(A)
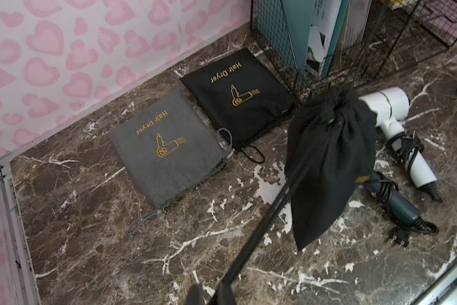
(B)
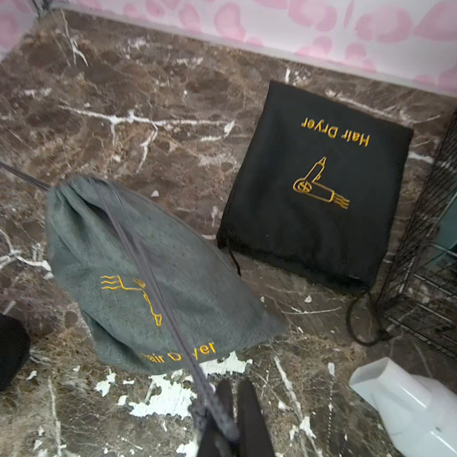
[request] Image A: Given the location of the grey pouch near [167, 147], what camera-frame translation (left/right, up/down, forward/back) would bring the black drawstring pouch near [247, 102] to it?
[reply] Left by 0.188 m, down by 0.102 m, back by 0.029 m
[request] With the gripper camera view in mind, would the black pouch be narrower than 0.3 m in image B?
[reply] Yes
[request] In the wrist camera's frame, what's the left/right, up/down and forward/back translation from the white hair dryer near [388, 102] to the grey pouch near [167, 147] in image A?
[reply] Left by 0.454 m, down by 0.083 m, forward by 0.084 m
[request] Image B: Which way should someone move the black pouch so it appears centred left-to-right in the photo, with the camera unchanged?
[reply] Left
